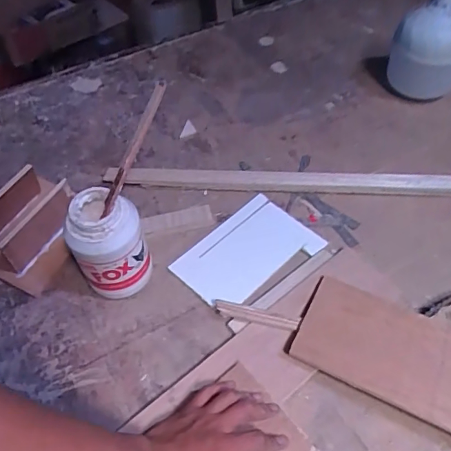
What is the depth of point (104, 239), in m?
0.572
